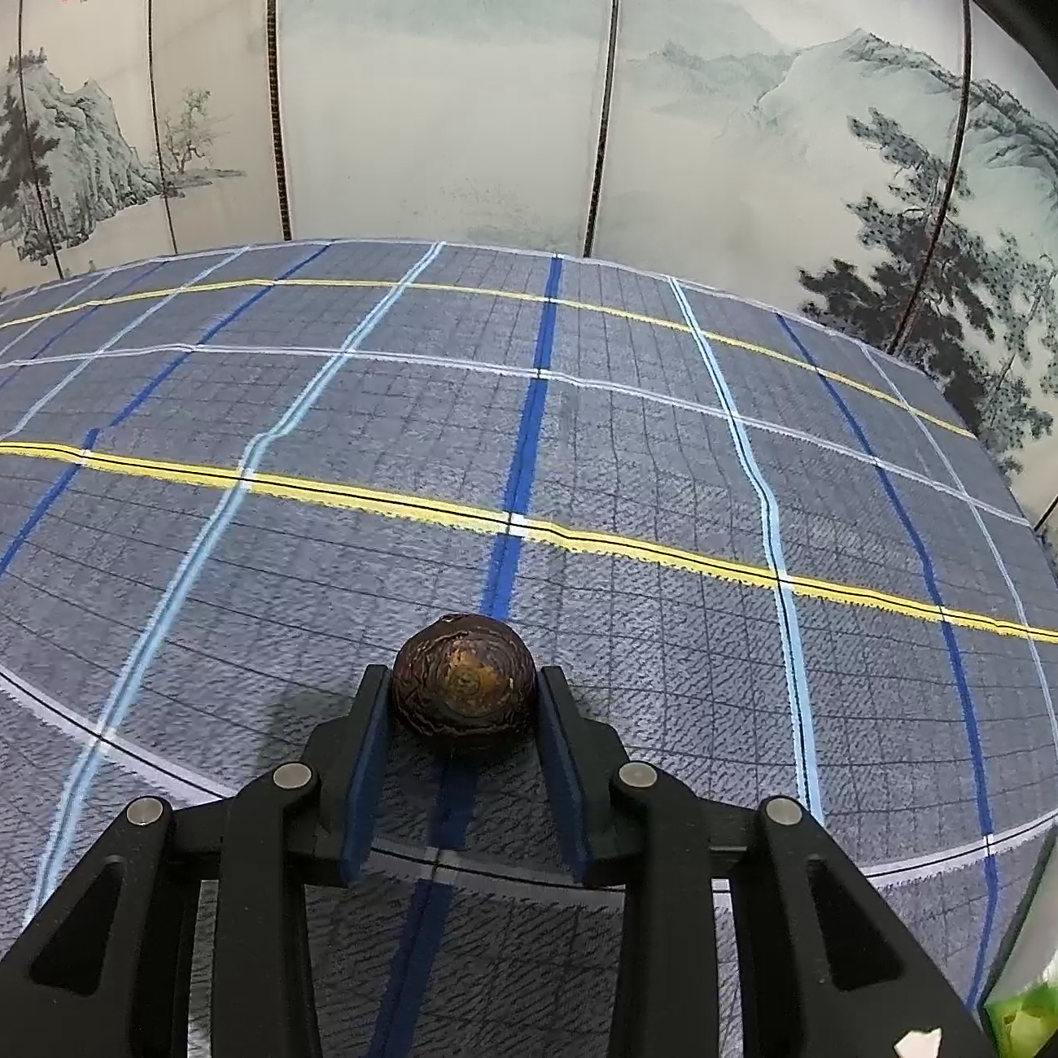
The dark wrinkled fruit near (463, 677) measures 3 cm across.
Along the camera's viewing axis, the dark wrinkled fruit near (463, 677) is 11 cm out.
